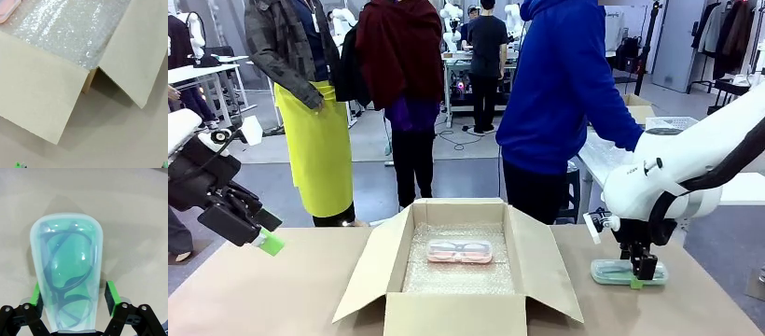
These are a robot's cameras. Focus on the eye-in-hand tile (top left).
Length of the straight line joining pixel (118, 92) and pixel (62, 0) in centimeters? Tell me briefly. 23.2 cm
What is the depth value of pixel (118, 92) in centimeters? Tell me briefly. It's roughly 43.3 cm from the lens.
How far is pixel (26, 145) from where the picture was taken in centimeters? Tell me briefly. Somewhere near 38.6 cm.
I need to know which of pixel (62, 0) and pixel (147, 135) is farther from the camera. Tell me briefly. Pixel (62, 0) lies farther out.
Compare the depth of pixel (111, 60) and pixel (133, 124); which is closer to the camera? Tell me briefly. Pixel (111, 60), it seems.
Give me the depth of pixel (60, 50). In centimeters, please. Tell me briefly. It's roughly 44.3 cm from the lens.
